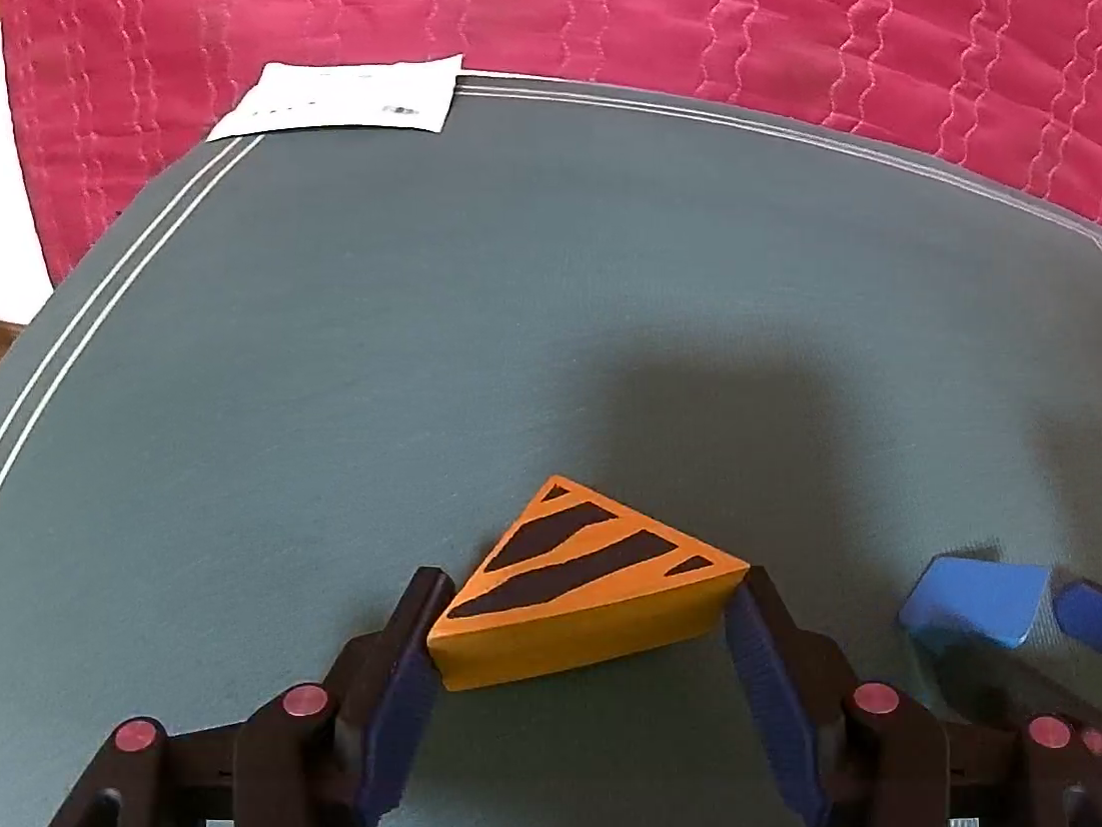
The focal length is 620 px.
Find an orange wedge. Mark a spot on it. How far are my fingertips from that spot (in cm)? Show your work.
Where the fingertips would meet: pixel (594, 576), depth ≈ 13.1 cm
Orange wedge: pixel (583, 607), depth ≈ 10.2 cm
Forward = object depth - fingertip depth = 10.2 - 13.1 = -2.9 cm
Right of the fingertips ≈ -0.2 cm
Down from the fingertips ≈ -0.2 cm
Straight-line distance = √(forward² + right² + down²) = √((-2.9)² + (-0.2)² + (-0.2)²) = 2.9 cm
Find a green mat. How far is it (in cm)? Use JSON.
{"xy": [392, 356], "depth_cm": 19.5}
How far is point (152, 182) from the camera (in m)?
0.257
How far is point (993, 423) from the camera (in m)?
0.213
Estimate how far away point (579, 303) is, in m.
0.224
